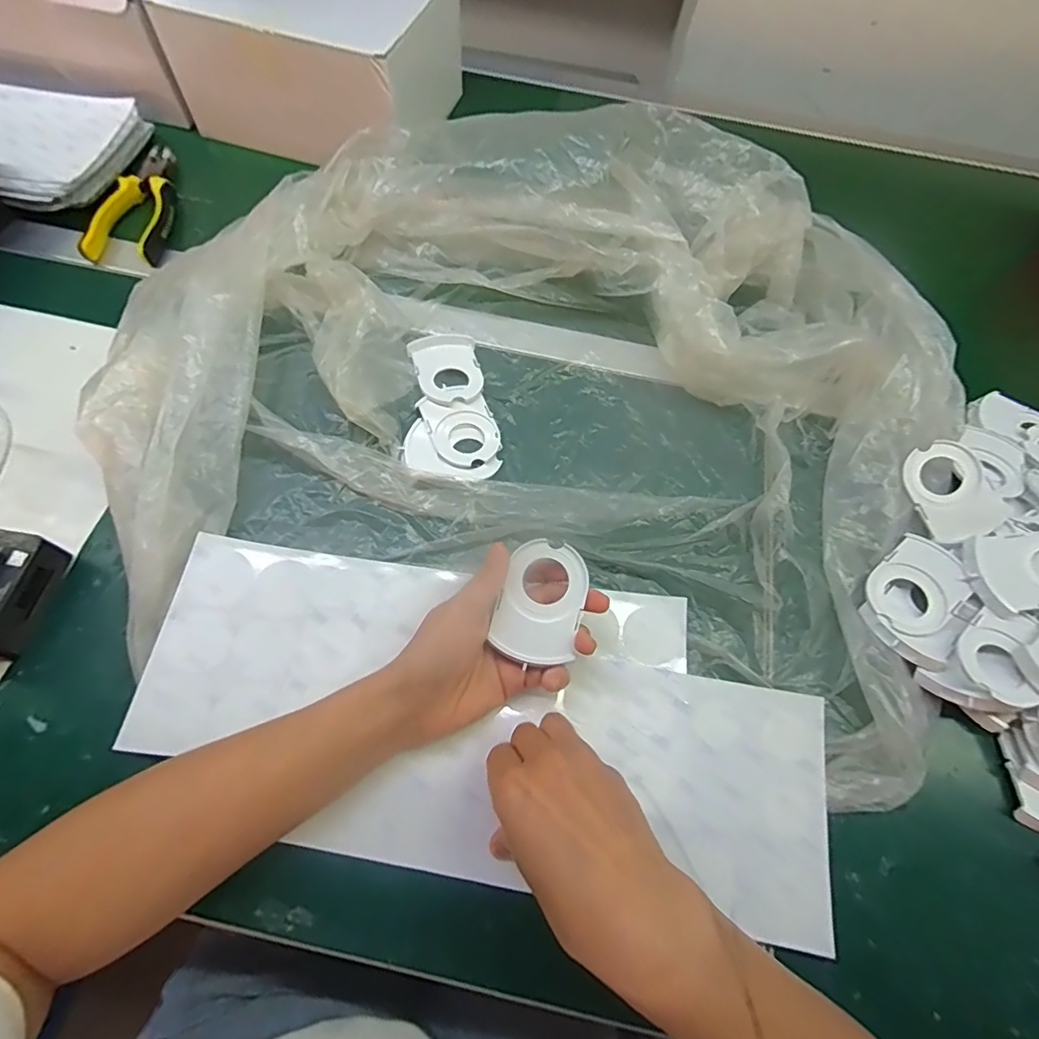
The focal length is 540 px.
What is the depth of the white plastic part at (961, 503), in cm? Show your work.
Edge pixels: (919, 450), (980, 536)
Real size across the line of sight: about 7.9 cm
Size in the image = sqrt((980 - 919)^2 + (536 - 450)^2) = 105 px
Distance = focal length * real size / size in the image = 540 * 7.9 / 105 = 40.6 cm
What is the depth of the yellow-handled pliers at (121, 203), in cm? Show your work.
Edge pixels: (158, 143), (95, 265)
Real size across the line of sight: about 13.5 cm
Size in the image = sqrt((158 - 95)^2 + (265 - 143)^2) = 137 px
Distance = focal length * real size / size in the image = 540 * 13.5 / 137 = 53.2 cm
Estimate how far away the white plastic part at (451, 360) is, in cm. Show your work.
Edge pixels: (415, 370), (481, 370)
Real size across the line of sight: about 5.7 cm
Size in the image = 481 - 415 = 66 px
Distance = focal length * real size / size in the image = 540 * 5.7 / 66 = 46.6 cm
